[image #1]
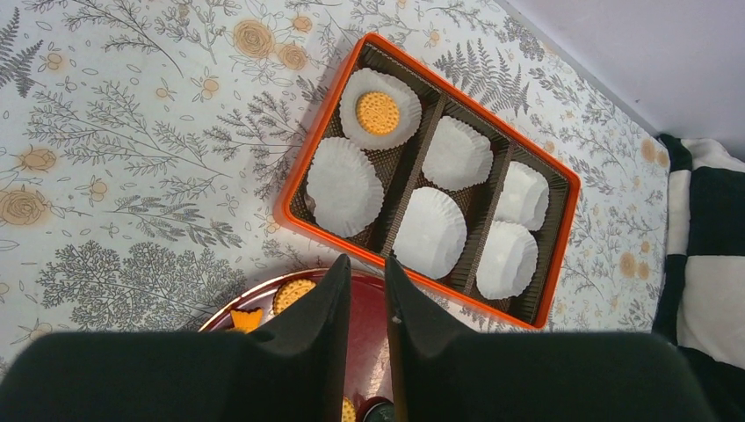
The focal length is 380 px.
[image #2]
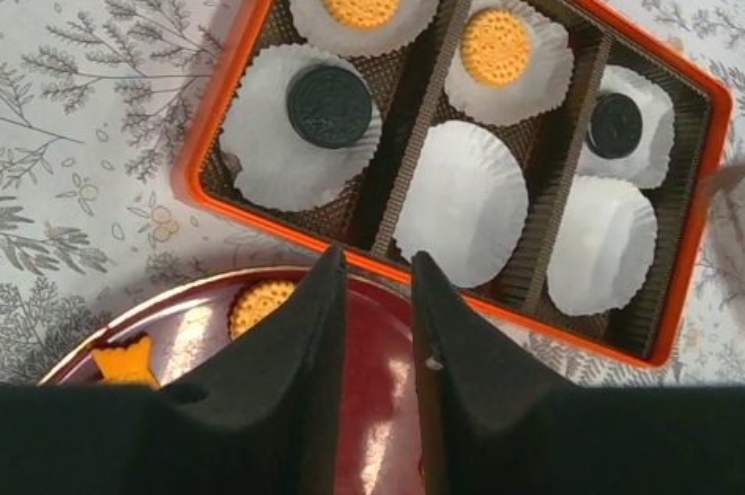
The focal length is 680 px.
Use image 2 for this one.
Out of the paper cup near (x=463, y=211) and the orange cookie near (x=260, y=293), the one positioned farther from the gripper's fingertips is the paper cup.
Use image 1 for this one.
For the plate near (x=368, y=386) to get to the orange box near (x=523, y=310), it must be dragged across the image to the right.
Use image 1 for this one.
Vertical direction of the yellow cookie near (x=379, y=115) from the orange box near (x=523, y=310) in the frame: up
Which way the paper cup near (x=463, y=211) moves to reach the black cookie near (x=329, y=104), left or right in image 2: left.
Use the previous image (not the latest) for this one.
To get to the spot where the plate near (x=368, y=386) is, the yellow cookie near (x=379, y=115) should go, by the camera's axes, 1.1 cm left, 28.4 cm down and 1.8 cm back.
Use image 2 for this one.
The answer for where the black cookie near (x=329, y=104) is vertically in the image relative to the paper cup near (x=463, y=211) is up.
